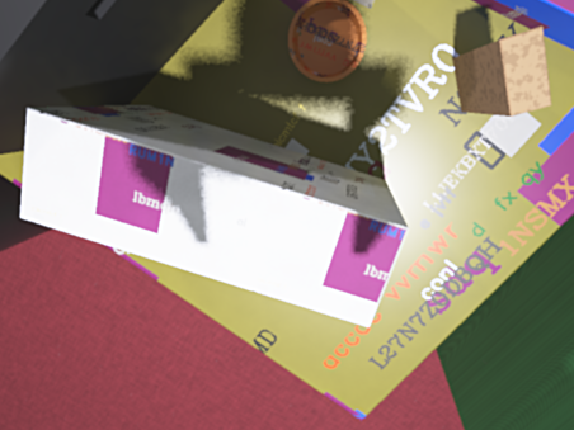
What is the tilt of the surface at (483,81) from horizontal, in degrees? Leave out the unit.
90
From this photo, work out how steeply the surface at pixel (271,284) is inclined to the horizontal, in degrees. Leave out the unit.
0
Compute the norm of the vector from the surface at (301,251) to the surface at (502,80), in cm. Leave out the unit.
13.3
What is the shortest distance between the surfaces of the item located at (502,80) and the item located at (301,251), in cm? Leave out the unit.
7.2
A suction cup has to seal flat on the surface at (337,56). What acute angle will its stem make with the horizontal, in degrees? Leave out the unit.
90
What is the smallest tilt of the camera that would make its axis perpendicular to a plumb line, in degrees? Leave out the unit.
74
